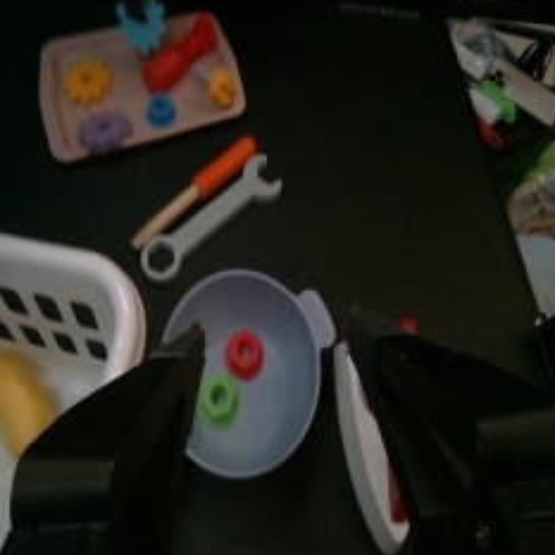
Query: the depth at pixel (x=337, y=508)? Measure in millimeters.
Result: around 301 millimeters
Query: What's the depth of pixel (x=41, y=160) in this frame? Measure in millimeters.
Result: around 387 millimeters
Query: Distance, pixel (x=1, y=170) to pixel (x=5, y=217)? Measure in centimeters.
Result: around 4.8 centimeters
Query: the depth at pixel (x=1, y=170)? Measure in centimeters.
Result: around 37.7 centimeters
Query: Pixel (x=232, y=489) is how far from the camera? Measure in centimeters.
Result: around 29.6 centimeters
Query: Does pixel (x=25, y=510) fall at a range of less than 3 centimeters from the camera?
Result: no
